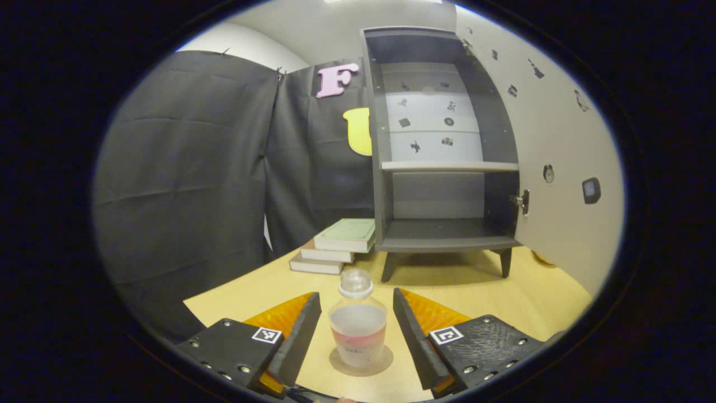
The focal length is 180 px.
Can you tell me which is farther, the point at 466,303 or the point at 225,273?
the point at 225,273

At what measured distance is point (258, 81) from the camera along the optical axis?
33.65 inches

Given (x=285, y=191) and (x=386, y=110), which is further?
(x=285, y=191)

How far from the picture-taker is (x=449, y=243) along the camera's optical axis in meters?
0.386

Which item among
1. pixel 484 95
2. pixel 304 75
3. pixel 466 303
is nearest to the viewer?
pixel 466 303

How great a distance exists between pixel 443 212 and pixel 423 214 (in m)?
0.083

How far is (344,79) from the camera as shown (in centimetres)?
90.2

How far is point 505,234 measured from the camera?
1.192 feet

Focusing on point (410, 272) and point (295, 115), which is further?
point (295, 115)

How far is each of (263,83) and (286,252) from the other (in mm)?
1465

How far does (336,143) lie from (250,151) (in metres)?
0.546

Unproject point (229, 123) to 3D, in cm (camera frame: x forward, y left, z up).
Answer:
(74.7, 74.6, 53.6)

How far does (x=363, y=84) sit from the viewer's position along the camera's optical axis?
883 mm

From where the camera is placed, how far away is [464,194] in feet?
1.975

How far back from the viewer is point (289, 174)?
1063 millimetres

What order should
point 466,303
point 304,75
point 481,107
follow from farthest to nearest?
point 304,75, point 481,107, point 466,303

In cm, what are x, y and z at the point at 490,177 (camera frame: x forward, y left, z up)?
(50.5, -47.9, 10.7)

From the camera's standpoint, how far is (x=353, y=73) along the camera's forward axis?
2.914ft

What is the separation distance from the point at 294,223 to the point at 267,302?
0.779 meters

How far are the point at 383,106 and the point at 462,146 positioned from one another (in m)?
0.360

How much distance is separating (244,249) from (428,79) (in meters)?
1.400

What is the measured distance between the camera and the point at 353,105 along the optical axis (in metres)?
0.912

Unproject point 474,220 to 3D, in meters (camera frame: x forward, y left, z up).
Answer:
(0.547, -0.428, -0.067)
